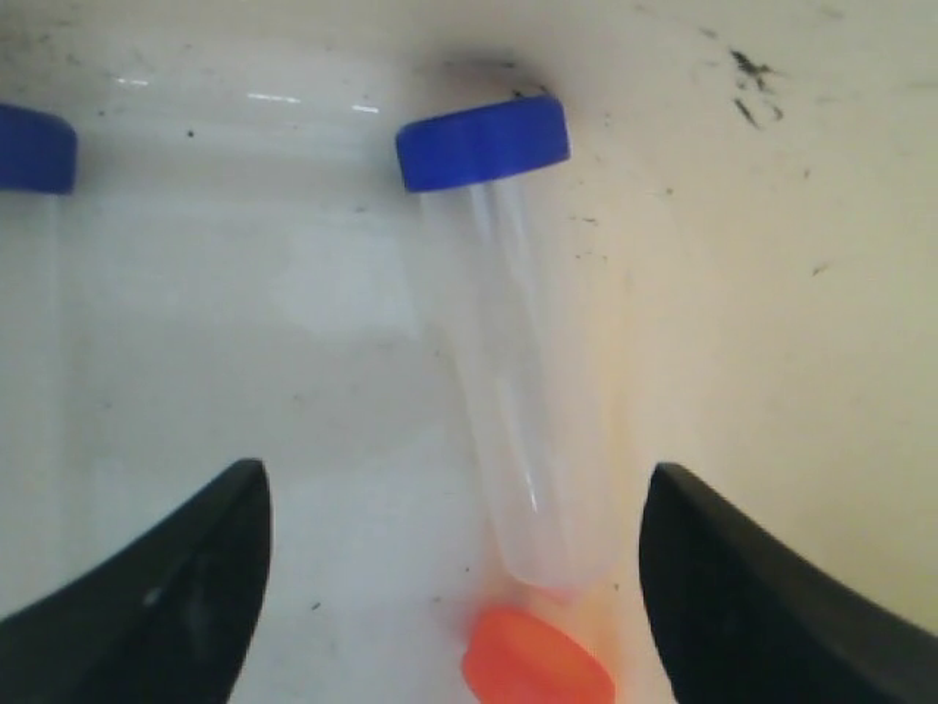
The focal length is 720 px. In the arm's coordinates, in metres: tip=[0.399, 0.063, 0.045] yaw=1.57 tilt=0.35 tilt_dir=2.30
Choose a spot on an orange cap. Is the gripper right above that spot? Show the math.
Orange cap: at (534, 665)
Going straight down, the gripper lands at: (408, 437)
Error right in the image: about 0.025 m
Error up in the image: about -0.046 m
Image right, in the arm's axes = (cos(yaw), sin(yaw)) = (cos(1.57), sin(1.57)) = (0.001, 1.000)
Image up, in the arm's axes = (-sin(yaw), cos(yaw)) = (-1.000, 0.001)
Move = error right * image right + error up * image up = 0.025 * (0.001, 1.000) + (-0.046) * (-1.000, 0.001) = (0.046, 0.025) m
New position = tip + move = (0.399, 0.063) + (0.046, 0.025) = (0.445, 0.088) m
Distance to move = sqrt(0.046^2 + 0.025^2) = 0.052 m
Lined up (within 0.02 m)? 0.052 >= 0.02, so no
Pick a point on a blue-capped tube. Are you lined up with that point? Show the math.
Blue-capped tube: at (506, 426)
Going straight down, the gripper lands at: (408, 437)
Error right in the image: about 0.023 m
Error up in the image: about 0.002 m
Image right, in the arm's axes = (cos(yaw), sin(yaw)) = (cos(1.57), sin(1.57)) = (0.001, 1.000)
Image up, in the arm's axes = (-sin(yaw), cos(yaw)) = (-1.000, 0.001)
Move = error right * image right + error up * image up = 0.023 * (0.001, 1.000) + 0.002 * (-1.000, 0.001) = (-0.002, 0.023) m
New position = tip + move = (0.399, 0.063) + (-0.002, 0.023) = (0.397, 0.086) m
Distance to move = sqrt((-0.002)^2 + 0.023^2) = 0.023 m
Lined up (within 0.02 m)? 0.023 >= 0.02, so no
